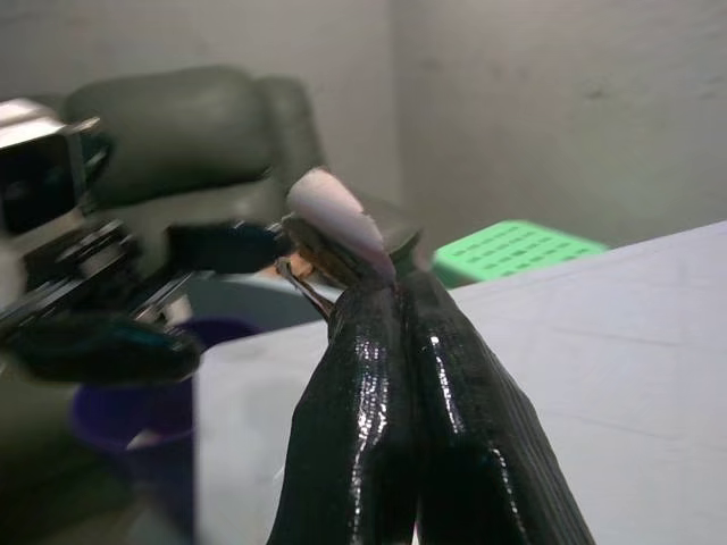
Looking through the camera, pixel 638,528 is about 24.7 centimeters away.
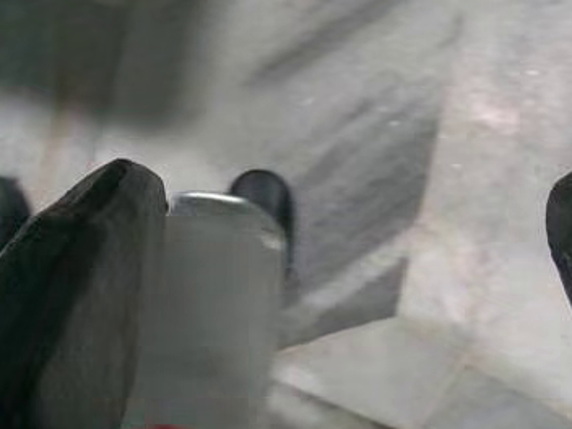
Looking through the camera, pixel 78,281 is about 6.8 centimeters away.
